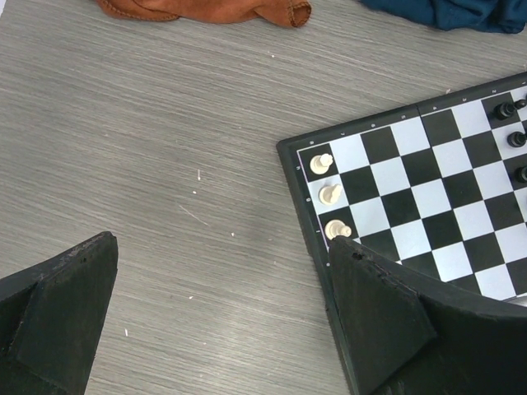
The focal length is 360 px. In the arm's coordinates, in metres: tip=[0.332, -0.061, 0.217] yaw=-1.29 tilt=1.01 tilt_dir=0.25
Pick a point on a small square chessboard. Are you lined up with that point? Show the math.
Small square chessboard: pixel (411, 170)
Spot straight below the gripper: (215, 245)
Offset right in the image ≈ 0.187 m
Offset up in the image ≈ 0.072 m
Image right, in the arm's axes = (cos(yaw), sin(yaw)) = (cos(-1.29), sin(-1.29)) = (0.277, -0.961)
Image up, in the arm's axes = (-sin(yaw), cos(yaw)) = (0.961, 0.277)
Move = offset right × image right + offset up × image up = 0.187 × (0.277, -0.961) + 0.072 × (0.961, 0.277) = (0.121, -0.160) m
New position = tip + move = (0.332, -0.061) + (0.121, -0.160) = (0.453, -0.221) m
Distance to move = √(0.121² + (-0.160)²) = 0.201 m
Lined up (within 0.02 m)? 0.201 ≥ 0.02, so no
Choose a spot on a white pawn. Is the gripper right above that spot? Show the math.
White pawn: pixel (321, 162)
Spot straight below the gripper: (215, 245)
Offset right in the image ≈ 0.093 m
Offset up in the image ≈ 0.073 m
Image right, in the arm's axes = (cos(yaw), sin(yaw)) = (cos(-1.29), sin(-1.29)) = (0.277, -0.961)
Image up, in the arm's axes = (-sin(yaw), cos(yaw)) = (0.961, 0.277)
Move = offset right × image right + offset up × image up = 0.093 × (0.277, -0.961) + 0.073 × (0.961, 0.277) = (0.096, -0.069) m
New position = tip + move = (0.332, -0.061) + (0.096, -0.069) = (0.428, -0.130) m
Distance to move = √(0.096² + (-0.069)²) = 0.118 m
Lined up (within 0.02 m)? 0.118 ≥ 0.02, so no
